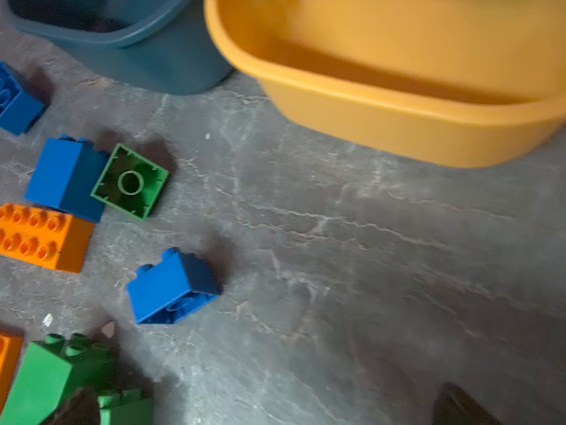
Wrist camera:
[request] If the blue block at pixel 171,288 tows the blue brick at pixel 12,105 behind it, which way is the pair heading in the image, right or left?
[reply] right
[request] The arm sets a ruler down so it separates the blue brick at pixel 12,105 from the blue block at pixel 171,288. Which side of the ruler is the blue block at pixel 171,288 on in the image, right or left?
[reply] right
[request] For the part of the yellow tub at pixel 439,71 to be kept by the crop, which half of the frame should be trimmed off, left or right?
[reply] left
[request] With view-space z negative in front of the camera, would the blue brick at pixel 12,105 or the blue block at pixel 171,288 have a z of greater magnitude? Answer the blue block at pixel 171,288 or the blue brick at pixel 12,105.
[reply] the blue brick
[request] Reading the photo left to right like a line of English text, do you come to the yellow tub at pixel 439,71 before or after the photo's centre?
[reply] after
